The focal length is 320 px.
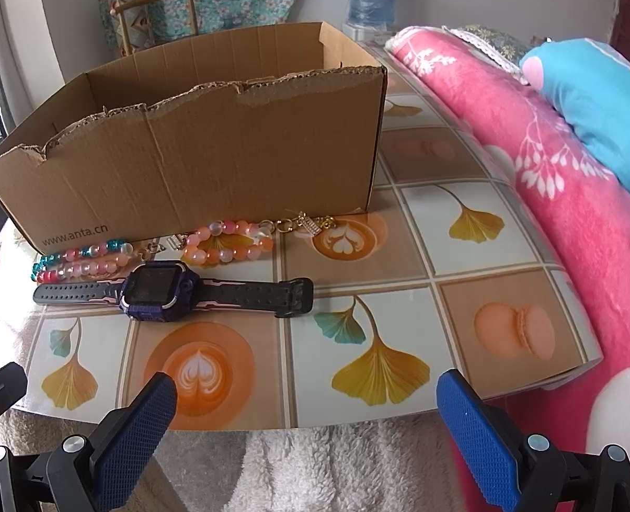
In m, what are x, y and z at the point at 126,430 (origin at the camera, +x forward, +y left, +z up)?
(0.067, 0.051, -0.046)

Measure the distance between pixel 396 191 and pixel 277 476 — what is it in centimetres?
19.9

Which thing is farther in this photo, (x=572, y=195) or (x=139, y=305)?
(x=572, y=195)

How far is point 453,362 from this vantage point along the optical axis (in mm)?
144

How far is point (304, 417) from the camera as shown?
130mm

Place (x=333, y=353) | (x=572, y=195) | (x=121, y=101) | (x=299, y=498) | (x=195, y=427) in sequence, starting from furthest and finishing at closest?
1. (x=121, y=101)
2. (x=572, y=195)
3. (x=333, y=353)
4. (x=195, y=427)
5. (x=299, y=498)

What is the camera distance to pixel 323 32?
25.6 centimetres

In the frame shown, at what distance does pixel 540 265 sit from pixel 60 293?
1.094 ft

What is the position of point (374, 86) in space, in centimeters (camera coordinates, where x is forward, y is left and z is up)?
(12.2, -2.5, 7.3)

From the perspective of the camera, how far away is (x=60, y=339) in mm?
153

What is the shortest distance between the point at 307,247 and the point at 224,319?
0.217 ft

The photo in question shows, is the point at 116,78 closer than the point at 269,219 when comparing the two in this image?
No

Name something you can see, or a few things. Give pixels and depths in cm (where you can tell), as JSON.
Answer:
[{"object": "pink flowered blanket", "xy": [613, 268]}, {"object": "black strap", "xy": [242, 296], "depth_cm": 17.1}, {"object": "patterned table", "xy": [498, 278], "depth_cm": 17.5}, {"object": "open cardboard box", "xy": [205, 163], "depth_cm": 14.3}]

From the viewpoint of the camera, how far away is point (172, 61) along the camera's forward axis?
0.27 metres

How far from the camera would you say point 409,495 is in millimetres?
104

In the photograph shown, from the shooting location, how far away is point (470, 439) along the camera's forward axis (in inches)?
3.00

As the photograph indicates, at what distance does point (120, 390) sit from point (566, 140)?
0.45 m

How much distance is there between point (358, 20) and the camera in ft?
4.29
